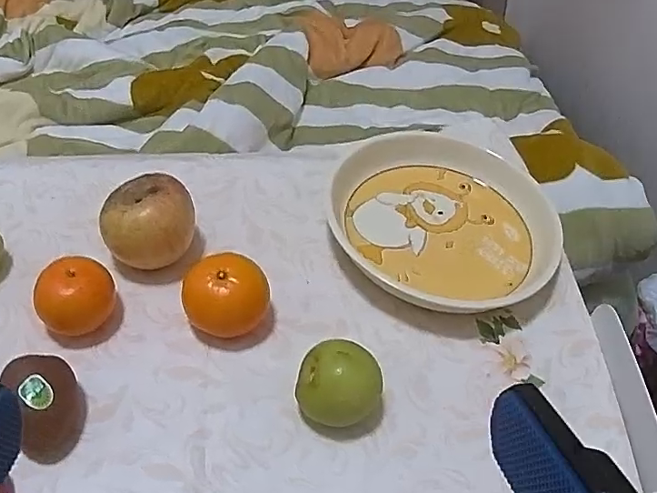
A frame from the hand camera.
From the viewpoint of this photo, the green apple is 31.0 centimeters away.
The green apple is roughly 5.2 centimeters across.
